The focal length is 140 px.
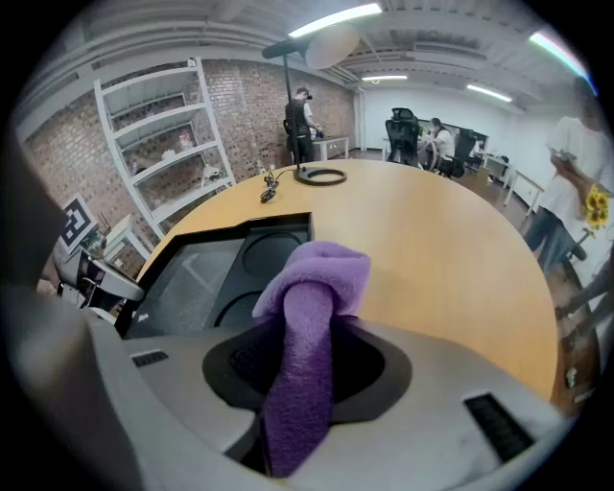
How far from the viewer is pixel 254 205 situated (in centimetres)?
34.9

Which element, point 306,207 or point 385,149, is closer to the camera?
point 306,207

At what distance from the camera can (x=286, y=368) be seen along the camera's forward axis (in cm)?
7.1

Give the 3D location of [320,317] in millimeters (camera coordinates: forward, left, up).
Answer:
(81, -8, -46)

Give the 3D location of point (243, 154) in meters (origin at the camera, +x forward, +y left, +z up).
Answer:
(1.912, 0.988, 1.335)

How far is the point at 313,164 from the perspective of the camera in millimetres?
599

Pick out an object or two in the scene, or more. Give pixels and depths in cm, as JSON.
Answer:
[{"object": "purple cloth", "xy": [317, 274], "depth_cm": 8.5}]

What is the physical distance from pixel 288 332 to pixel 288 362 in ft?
0.062

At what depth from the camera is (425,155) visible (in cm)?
128.9

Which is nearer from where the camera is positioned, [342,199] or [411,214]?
[411,214]

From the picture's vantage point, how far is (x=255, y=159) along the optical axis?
2.101 meters

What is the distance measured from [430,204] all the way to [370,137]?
518.2 centimetres

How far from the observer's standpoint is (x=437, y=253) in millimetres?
165

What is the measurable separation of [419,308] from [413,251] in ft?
0.281

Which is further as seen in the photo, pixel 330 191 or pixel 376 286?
pixel 330 191

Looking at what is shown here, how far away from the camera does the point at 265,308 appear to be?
0.287 ft

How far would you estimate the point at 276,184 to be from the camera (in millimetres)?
444

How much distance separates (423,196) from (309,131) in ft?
7.518
